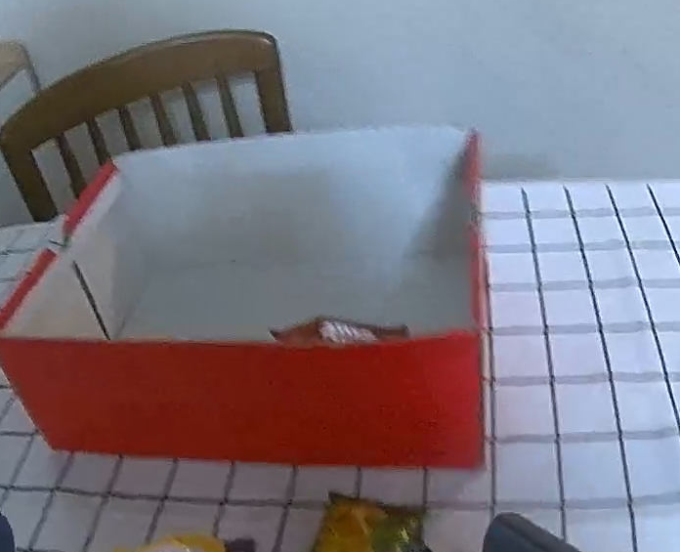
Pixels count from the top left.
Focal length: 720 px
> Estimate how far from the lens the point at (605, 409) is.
Looking through the camera, the point at (605, 409) is about 41.7 centimeters away.
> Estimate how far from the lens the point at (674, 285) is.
Looking through the camera, the point at (674, 285) is about 49.8 centimeters away.
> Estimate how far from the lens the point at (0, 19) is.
Looking through the camera, the point at (0, 19) is about 120.1 centimeters away.
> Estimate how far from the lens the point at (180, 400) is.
Looking through the camera, the point at (180, 400) is about 38.7 centimeters away.
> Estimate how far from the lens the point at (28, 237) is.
Looking through the camera, the point at (28, 237) is about 69.5 centimeters away.
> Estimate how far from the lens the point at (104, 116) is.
Looking through the camera, the point at (104, 116) is about 109.0 centimeters away.
